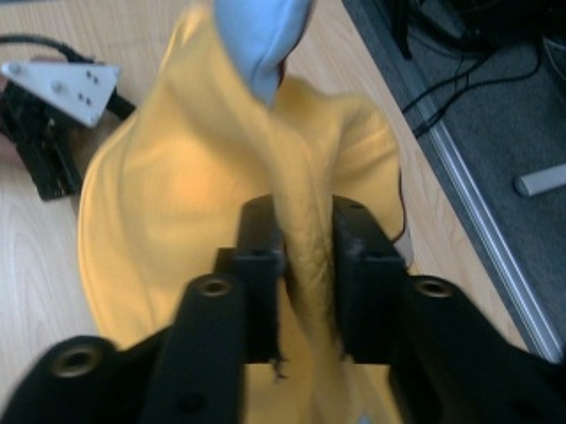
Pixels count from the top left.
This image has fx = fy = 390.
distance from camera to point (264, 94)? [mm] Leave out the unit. 94
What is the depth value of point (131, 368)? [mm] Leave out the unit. 59
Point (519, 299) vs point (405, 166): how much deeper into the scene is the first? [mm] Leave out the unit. 708
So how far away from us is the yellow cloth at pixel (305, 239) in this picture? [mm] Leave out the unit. 89
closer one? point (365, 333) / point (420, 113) point (365, 333)
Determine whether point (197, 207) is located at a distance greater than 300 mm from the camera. No
